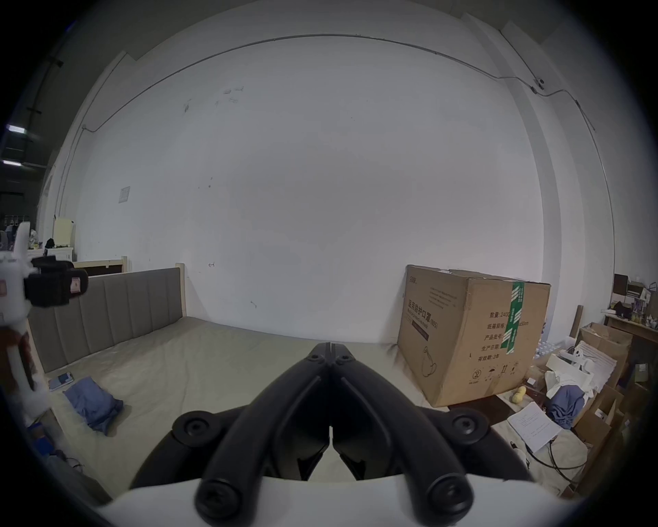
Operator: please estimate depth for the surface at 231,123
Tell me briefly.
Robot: Somewhere near 111.1 cm.
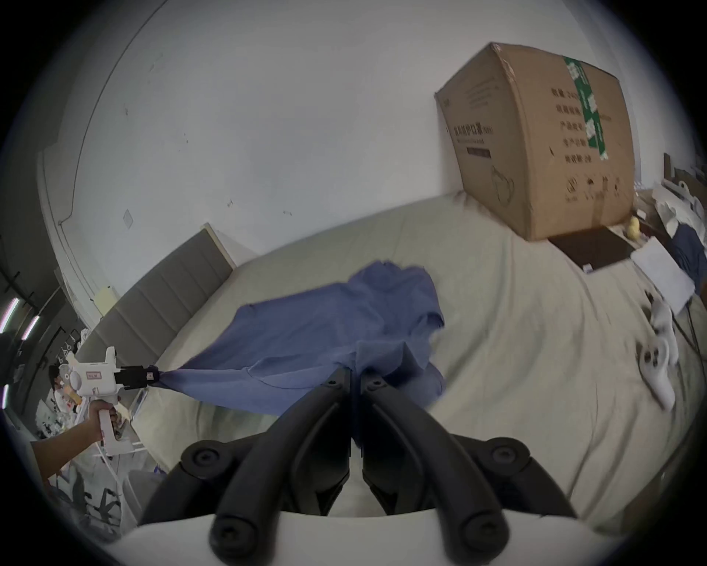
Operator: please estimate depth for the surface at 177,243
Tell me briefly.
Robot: Somewhere near 131.1 cm.
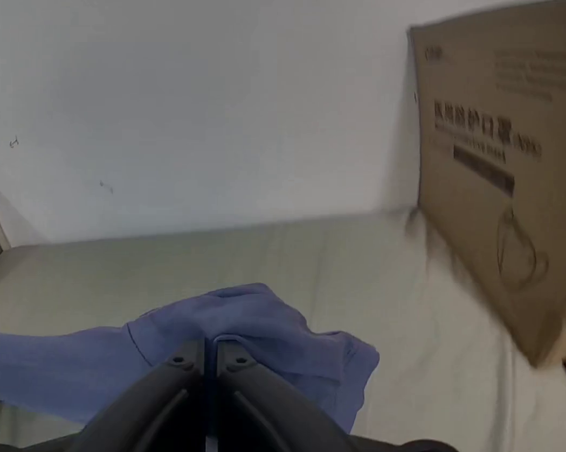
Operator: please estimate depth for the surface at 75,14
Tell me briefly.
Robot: Somewhere near 57.7 cm.
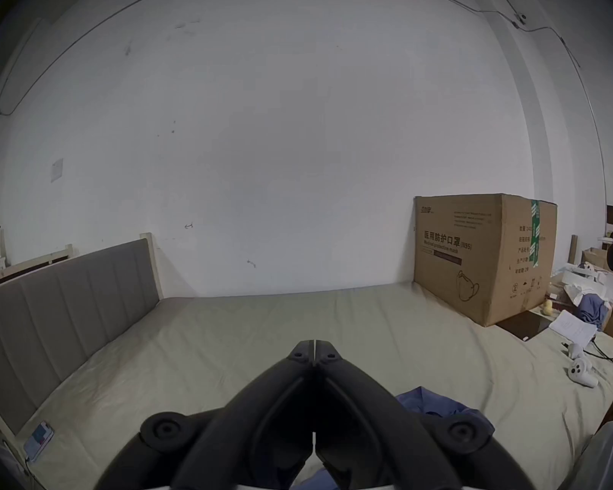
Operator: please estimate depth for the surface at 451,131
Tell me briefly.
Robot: Somewhere near 106.3 cm.
